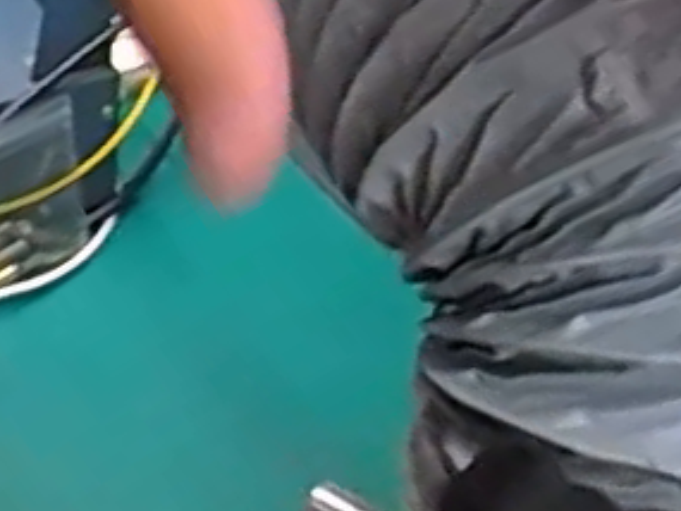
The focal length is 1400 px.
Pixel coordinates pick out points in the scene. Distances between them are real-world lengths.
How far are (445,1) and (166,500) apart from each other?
300 mm

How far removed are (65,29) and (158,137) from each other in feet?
0.356

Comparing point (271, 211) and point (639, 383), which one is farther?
point (271, 211)

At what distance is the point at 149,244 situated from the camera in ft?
1.933

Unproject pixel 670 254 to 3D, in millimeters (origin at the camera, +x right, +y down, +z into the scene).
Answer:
(48, 0, 221)

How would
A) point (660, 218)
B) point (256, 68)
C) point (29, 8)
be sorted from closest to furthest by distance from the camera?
point (256, 68) → point (660, 218) → point (29, 8)

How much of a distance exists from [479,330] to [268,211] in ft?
1.219

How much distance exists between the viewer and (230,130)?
18.9cm

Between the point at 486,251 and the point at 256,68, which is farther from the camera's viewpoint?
the point at 486,251

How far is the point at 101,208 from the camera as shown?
567 mm

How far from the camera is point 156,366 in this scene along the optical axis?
21.45 inches

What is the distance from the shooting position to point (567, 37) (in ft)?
0.748

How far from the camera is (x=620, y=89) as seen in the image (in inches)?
9.03

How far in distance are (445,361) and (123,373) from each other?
11.98 inches

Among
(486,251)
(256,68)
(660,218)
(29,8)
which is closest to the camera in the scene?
(256,68)

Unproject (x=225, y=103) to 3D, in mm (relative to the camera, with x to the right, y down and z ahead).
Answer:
(-15, -20, 187)

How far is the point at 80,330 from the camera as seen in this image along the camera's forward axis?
1.789ft

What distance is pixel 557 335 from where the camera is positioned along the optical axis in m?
0.231

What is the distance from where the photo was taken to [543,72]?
0.760ft

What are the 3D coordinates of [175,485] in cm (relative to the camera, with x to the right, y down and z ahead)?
(-5.9, 8.4, 50.3)

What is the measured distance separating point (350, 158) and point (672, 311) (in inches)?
2.64

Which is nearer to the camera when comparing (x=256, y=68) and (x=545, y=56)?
(x=256, y=68)

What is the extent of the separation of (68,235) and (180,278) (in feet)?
0.169
